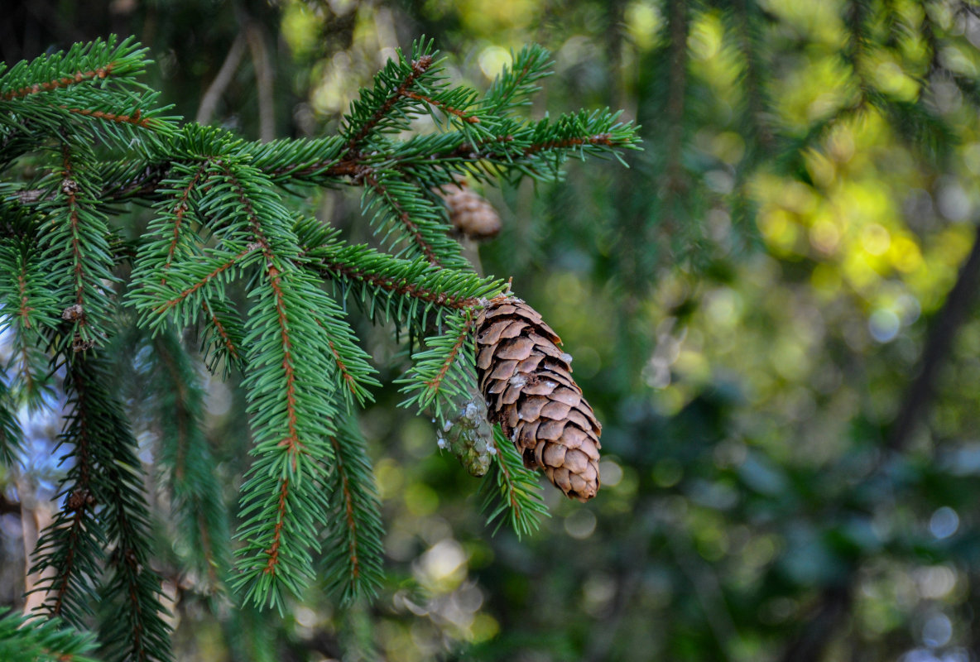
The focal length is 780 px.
Operator: Quick one: depth of the conifer branch located at (74, 519)? (Unit: cm)
Robot: From the lens, the conifer branch located at (74, 519) is about 40.7 cm away.
Operator: Give me the depth of the pine cone located at (537, 396). (Unit: cm)
Robot: The pine cone located at (537, 396) is at a depth of 34.2 cm.
Operator: Identify the one closer to the camera: pixel (48, 70) or the spruce branch located at (189, 461).
Robot: Of pixel (48, 70) and the spruce branch located at (189, 461), nearest the camera position is pixel (48, 70).
Operator: What's the range from the camera to pixel (180, 388)? (Unit: cm)
Robot: Pixel (180, 388) has a depth from the camera of 50.3 cm.
Operator: Pixel (502, 337) — depth? (Unit: cm)
Robot: The estimated depth of pixel (502, 337) from the camera is 34.5 cm.
Operator: Please estimate how far pixel (180, 388) lies from pixel (469, 396). (Unit: cm)
Robot: The actual distance between pixel (180, 388) and pixel (469, 396) is close to 24.5 cm.
